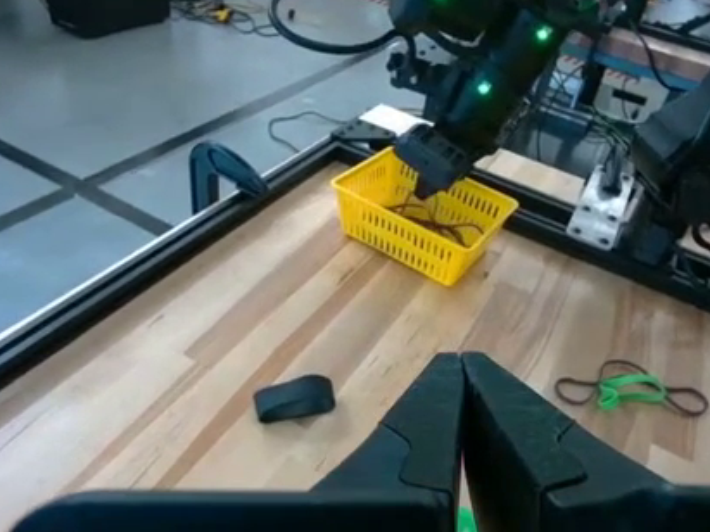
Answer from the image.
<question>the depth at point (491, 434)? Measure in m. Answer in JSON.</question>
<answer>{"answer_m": 0.075}</answer>
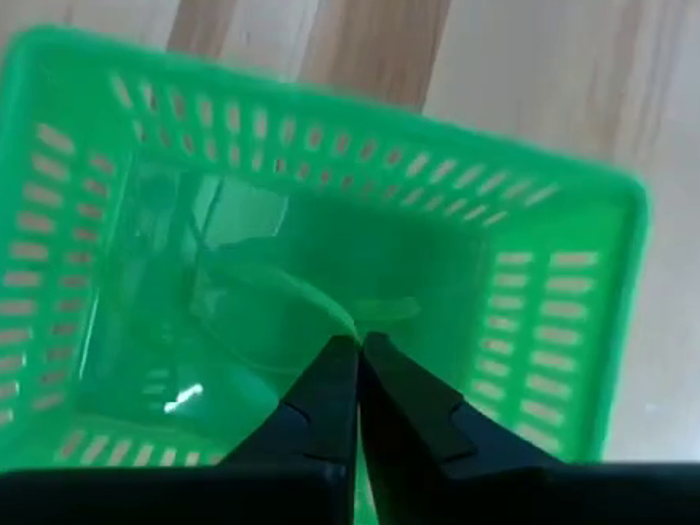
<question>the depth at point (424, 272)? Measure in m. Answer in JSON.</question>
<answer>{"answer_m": 0.176}</answer>
